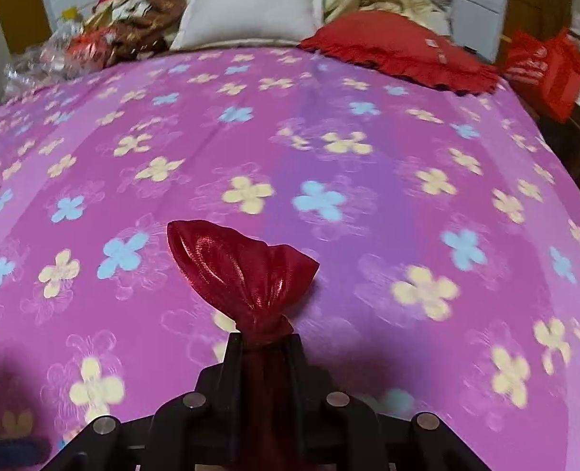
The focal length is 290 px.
Looking through the camera, the spot at <113, 317> is about 0.15 m away.
The image puts the spot at <383, 128> at a depth of 0.30 m.
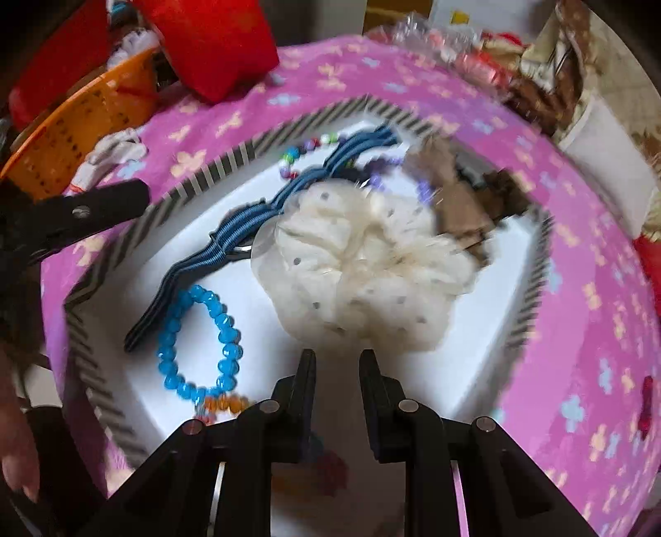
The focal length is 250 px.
Looking through the camera, the spot at <139, 181> is about 0.08 m away.
The image puts the spot at <488, 337> at a depth of 0.15 m.
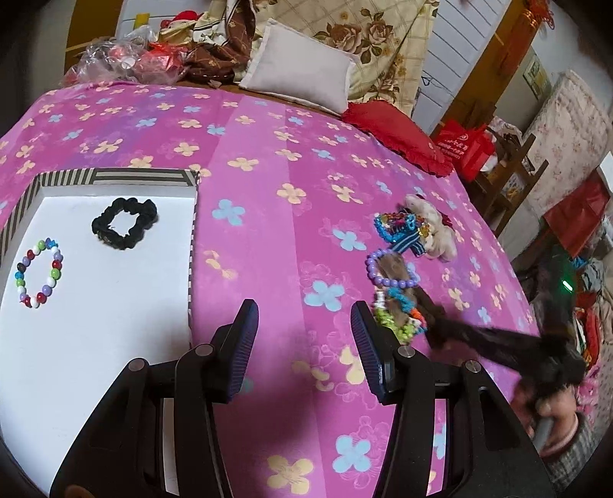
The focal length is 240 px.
Looking through the camera, the spot at <237, 136> is about 0.36 m away.
The image puts the spot at <344, 72> at a depth of 0.76 m.
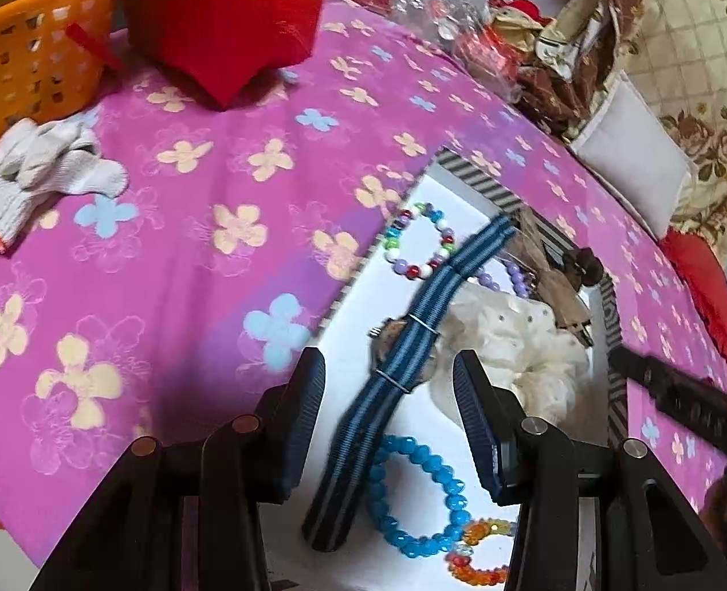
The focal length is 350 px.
Looking through the camera, the spot at <383, 313> is about 0.21 m away.
The image puts the spot at <644, 378> at a depth of 0.15 m.
